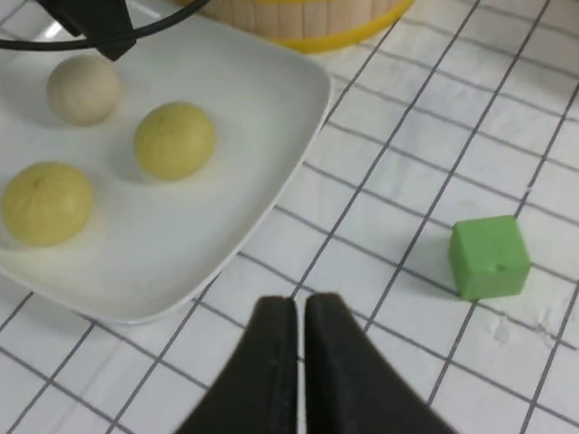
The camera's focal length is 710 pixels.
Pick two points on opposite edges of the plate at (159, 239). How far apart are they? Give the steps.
Actual size ≈ 23.5 cm
Edge pixels: (14, 279), (212, 21)
Size in pixels = √((212 - 14)² + (279 - 21)²) = 325 px
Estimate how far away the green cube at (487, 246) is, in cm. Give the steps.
Actual size ≈ 4.6 cm
Edge pixels: (484, 217), (494, 297)
Size in pixels = √((494 - 484)² + (297 - 217)²) = 81 px
Depth = focal length × actual size / size in pixels = 710 × 4.6 / 81 = 40.3 cm
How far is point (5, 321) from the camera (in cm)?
43.6
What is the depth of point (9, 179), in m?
0.491
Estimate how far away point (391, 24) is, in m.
0.563
